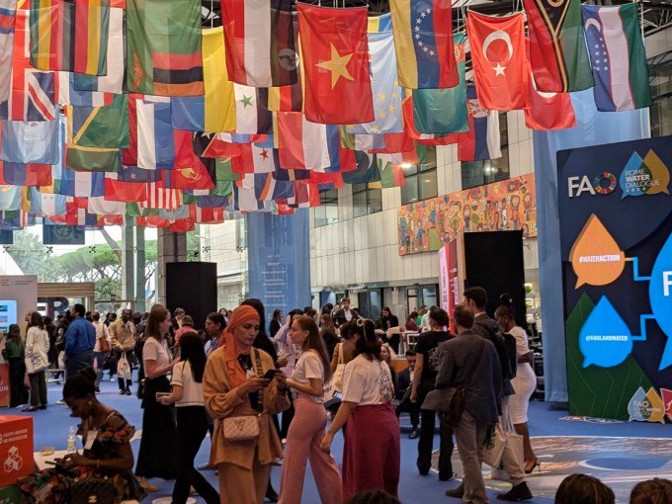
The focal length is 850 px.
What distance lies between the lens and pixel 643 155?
1150 centimetres

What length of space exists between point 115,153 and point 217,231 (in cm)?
2299

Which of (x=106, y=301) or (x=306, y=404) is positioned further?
(x=106, y=301)

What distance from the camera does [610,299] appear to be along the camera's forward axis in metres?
11.7

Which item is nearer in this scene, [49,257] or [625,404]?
[625,404]

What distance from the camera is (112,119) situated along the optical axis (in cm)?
1197

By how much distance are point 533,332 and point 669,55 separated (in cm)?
810

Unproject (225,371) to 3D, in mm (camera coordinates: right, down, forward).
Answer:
(-660, 713, 5077)

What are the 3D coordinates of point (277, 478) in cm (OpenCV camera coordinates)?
(-56, 216, 809)

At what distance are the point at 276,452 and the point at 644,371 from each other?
748 cm

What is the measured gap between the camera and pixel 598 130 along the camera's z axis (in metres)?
13.6

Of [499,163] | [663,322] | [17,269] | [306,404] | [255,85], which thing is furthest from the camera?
[17,269]

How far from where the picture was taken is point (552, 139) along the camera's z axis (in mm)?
13625

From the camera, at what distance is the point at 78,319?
12901 mm

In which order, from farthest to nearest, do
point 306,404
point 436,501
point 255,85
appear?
point 255,85
point 436,501
point 306,404

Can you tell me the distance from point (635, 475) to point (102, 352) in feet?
42.2

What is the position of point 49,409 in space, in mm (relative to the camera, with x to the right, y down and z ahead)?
(-4985, 2748, 14654)

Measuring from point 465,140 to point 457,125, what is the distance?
111 inches

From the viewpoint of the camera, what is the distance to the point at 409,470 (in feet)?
27.5

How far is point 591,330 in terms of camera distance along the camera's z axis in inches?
465

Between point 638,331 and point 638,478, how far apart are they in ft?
13.7

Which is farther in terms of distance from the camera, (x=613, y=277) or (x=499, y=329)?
(x=613, y=277)

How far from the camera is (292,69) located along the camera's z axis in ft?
31.4
